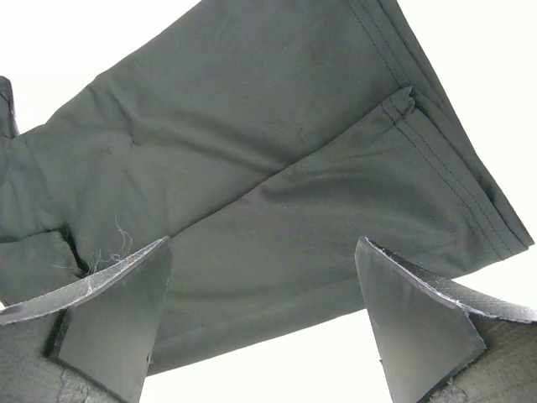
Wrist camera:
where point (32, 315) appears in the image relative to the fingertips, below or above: below
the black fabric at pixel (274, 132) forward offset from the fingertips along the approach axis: 12.5 centimetres
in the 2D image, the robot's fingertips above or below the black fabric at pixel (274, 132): below
